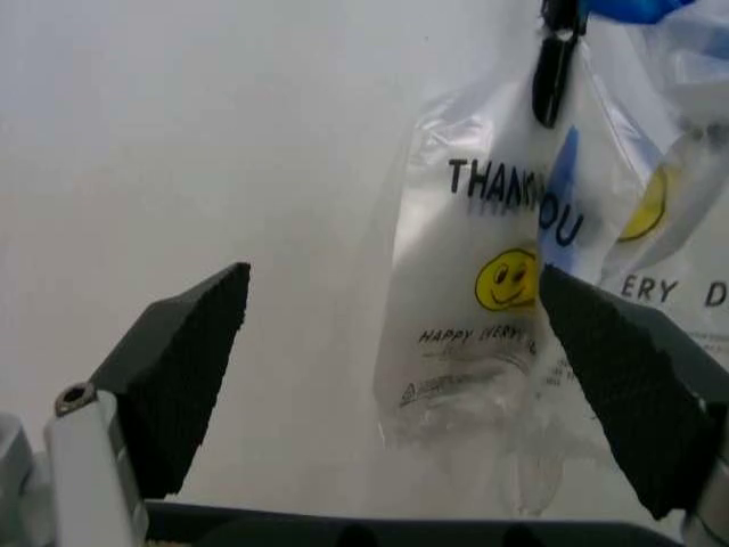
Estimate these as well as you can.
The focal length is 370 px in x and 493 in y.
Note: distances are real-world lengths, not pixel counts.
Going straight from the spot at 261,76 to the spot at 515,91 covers 27.0 cm.
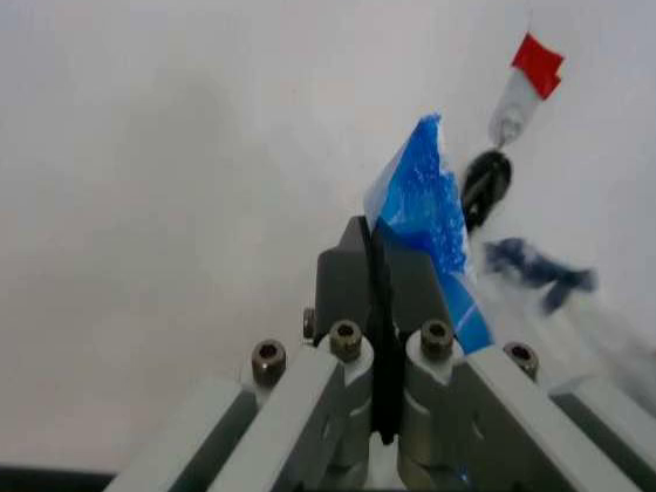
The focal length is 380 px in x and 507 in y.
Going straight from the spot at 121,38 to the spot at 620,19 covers 44.3 cm.
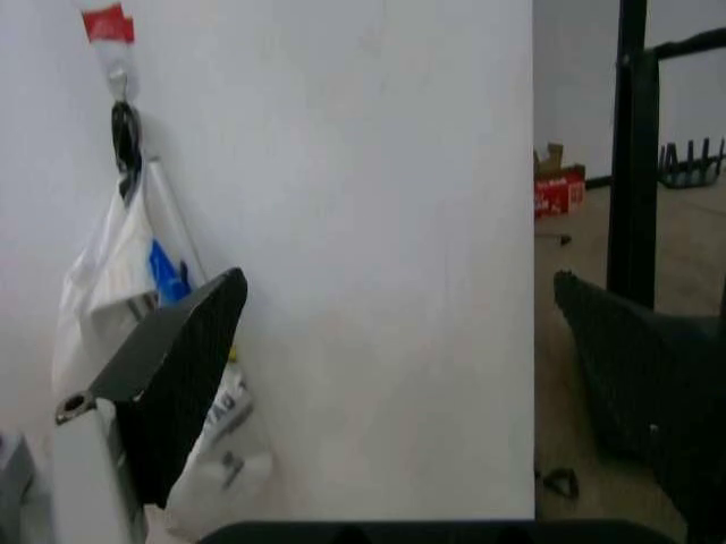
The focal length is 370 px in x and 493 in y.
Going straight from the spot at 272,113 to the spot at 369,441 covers 36.7 cm.
